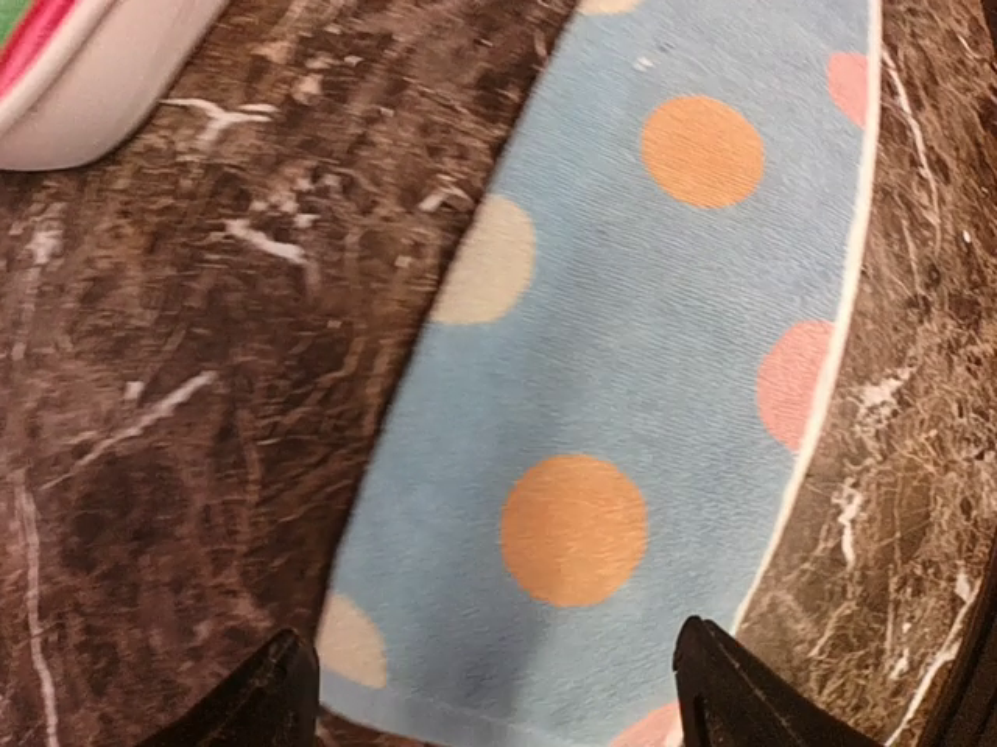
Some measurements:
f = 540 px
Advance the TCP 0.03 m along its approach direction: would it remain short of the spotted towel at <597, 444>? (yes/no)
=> yes
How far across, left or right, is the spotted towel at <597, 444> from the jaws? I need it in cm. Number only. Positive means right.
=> +3.1
